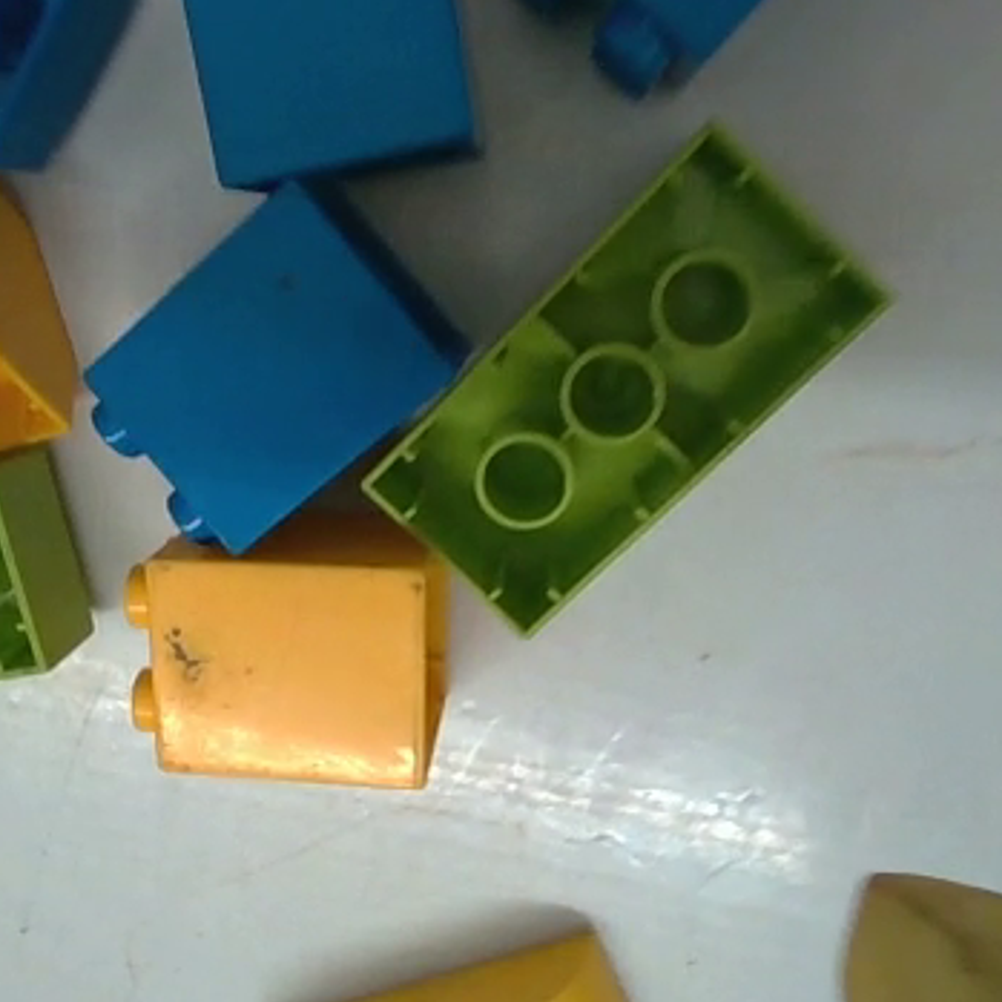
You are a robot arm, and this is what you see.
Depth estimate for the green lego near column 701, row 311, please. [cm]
The camera is 14.3 centimeters from the green lego near column 701, row 311.

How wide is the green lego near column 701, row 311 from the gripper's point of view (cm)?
I'd estimate 3.1 centimeters.

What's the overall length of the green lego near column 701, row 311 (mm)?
Maybe 62 millimeters.

